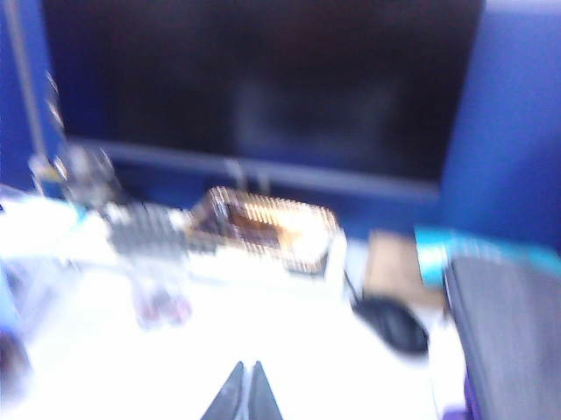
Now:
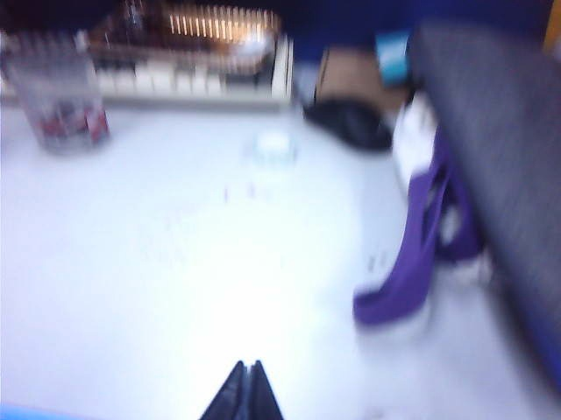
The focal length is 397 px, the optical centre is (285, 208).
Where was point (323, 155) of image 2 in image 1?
[368, 354]
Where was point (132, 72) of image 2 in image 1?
[213, 253]
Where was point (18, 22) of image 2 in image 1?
[125, 191]
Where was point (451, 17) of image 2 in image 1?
[483, 223]
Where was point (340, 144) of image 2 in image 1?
[383, 343]
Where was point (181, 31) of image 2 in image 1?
[256, 219]
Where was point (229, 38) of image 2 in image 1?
[293, 230]
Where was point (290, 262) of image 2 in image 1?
out of view
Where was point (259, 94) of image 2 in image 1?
[315, 282]
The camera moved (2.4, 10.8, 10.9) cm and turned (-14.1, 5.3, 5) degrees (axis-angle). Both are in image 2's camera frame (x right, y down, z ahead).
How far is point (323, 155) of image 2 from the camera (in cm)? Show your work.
Same point in image 1: (368, 354)
Lens distortion: small
With the camera's turn undone = (368, 354) rotated by (14.1, -5.3, -5) degrees = (334, 244)
Disparity in y = 244 - 155 = 89 px
Pixels from centre = 244 - 208 = 36 px
Depth = (focal length × move down - pixels from centre × move ahead) / disparity = (397 × 10.8 - 36 × 10.9) / 89 = (4287.6 - 392.4) / 89 = 3895.2 / 89 = 43.8 cm
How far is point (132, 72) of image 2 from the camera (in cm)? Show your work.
Same point in image 1: (213, 253)
Lens distortion: small
With the camera's turn undone = (213, 253) rotated by (14.1, -5.3, -5) degrees = (174, 163)
Disparity in y = 163 - 72 = 91 px
Pixels from centre = 163 - 208 = -45 px
Depth = (focal length × move down - pixels from centre × move ahead) / disparity = (397 × 10.8 - (-45) × 10.9) / 91 = (4287.6 - (-490.5)) / 91 = 4778.1 / 91 = 52.5 cm
